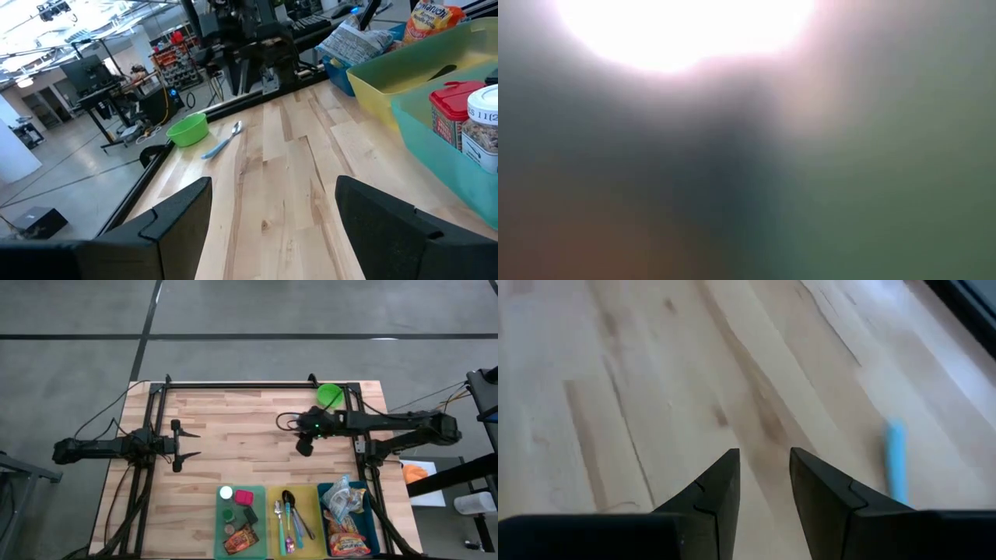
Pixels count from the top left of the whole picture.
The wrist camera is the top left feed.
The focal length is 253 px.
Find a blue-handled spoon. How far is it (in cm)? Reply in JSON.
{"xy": [222, 144], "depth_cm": 59.2}
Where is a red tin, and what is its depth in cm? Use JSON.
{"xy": [453, 109], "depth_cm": 23.6}
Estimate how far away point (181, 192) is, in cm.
8.8
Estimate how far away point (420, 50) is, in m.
0.505
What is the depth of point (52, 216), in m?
2.729
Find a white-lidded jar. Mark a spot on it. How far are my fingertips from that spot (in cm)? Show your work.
Where the fingertips would meet: at (274, 186), depth ≈ 11.0 cm
White-lidded jar: at (484, 124), depth ≈ 18.2 cm
Forward = object depth - fingertip depth = 18.2 - 11.0 = 7.2 cm
Right of the fingertips ≈ 16.1 cm
Down from the fingertips ≈ -3.2 cm
Distance = sqrt(forward^2 + right^2 + down^2) = sqrt(7.2^2 + 16.1^2 + (-3.2)^2) = 17.9 cm
